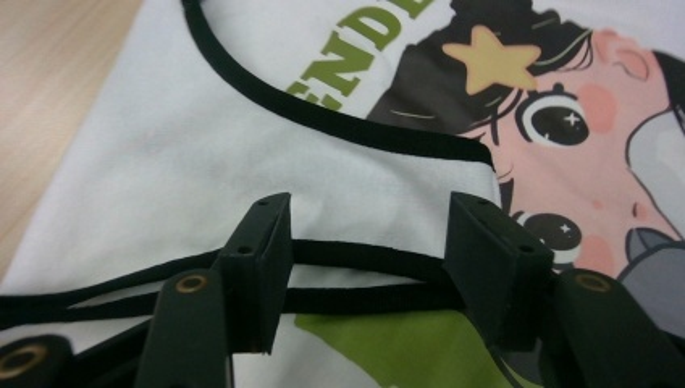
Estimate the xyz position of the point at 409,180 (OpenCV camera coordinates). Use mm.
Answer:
(24, -5, 126)

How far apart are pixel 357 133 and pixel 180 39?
10.3cm

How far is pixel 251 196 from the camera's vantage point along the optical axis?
12.9 centimetres

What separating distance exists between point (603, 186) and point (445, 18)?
9.2 cm

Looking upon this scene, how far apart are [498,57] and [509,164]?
0.05 m

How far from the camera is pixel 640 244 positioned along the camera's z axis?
0.376 feet

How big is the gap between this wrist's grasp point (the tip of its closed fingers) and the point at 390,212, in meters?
0.01

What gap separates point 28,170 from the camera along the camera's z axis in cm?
15.0

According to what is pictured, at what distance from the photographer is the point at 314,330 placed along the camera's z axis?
11.4cm

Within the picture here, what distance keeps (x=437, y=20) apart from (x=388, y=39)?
0.02 meters

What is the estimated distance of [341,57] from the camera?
0.15 meters

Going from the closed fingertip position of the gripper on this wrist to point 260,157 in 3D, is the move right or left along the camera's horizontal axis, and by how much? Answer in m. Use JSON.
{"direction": "left", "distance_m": 0.041}

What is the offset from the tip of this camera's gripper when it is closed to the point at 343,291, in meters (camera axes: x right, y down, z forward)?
(-0.009, 0.025, 0.003)

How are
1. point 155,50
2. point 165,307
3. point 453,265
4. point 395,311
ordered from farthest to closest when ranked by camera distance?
1. point 155,50
2. point 395,311
3. point 453,265
4. point 165,307

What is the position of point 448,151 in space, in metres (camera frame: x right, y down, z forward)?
(0.039, -0.016, 0.129)

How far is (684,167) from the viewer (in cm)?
12.2

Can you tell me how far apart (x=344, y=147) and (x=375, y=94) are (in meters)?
0.03

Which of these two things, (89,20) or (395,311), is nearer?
(395,311)

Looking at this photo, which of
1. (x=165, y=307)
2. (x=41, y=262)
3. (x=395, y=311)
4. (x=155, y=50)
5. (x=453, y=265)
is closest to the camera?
(x=165, y=307)

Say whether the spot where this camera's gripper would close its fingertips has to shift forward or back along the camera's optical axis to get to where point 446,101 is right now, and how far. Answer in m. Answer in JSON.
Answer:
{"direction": "forward", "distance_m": 0.025}

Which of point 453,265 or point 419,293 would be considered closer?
point 453,265

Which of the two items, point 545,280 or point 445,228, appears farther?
point 445,228

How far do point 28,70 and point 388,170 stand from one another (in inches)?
7.16

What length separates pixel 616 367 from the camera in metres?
0.05

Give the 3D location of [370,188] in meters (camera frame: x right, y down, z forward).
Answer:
(0.010, -0.002, 0.126)

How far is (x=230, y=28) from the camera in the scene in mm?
167

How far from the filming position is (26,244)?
13.7cm
